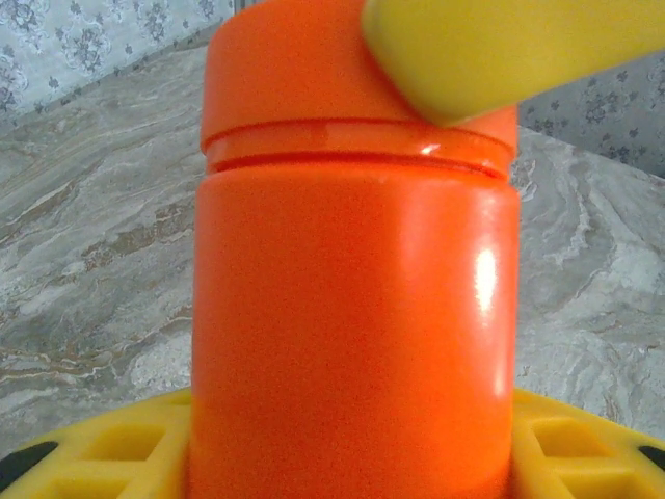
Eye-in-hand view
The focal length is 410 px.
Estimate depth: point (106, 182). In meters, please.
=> Roughly 0.396 m from the viewpoint.
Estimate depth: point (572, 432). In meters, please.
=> Roughly 0.068 m from the viewpoint.
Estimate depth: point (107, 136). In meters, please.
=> Roughly 0.441 m from the viewpoint.
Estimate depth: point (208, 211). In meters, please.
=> Roughly 0.057 m from the viewpoint.
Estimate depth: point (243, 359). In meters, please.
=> Roughly 0.054 m from the viewpoint.
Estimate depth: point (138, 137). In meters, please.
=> Roughly 0.447 m from the viewpoint.
